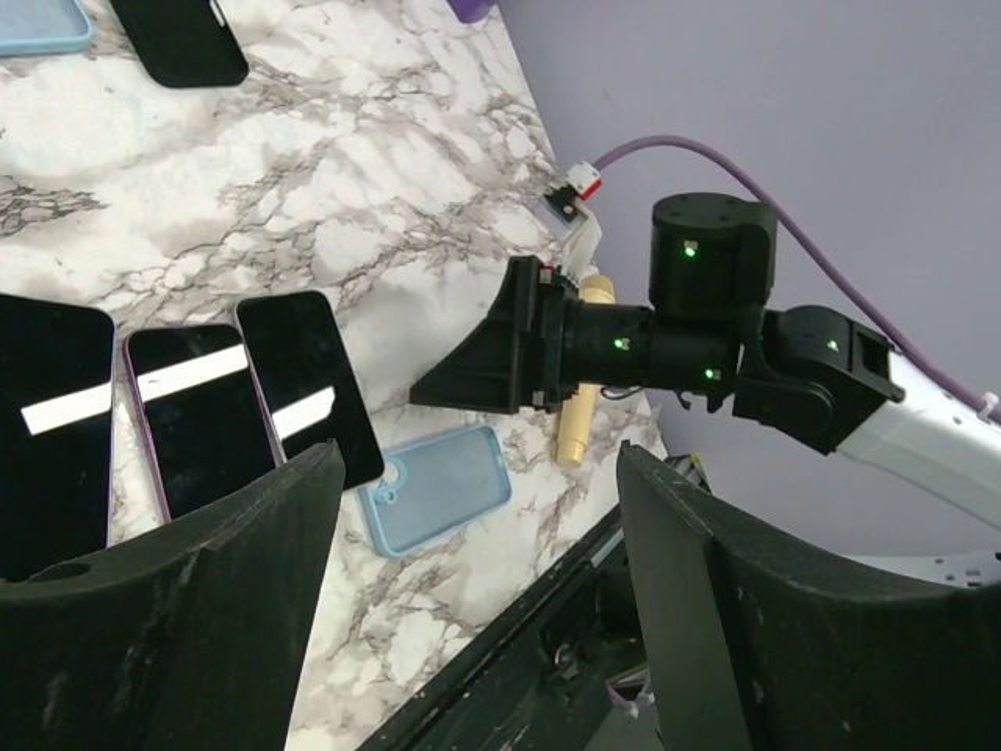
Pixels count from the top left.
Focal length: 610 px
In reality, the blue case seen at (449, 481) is 80 millimetres wide.
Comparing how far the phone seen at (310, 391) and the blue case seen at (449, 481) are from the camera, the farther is the blue case.
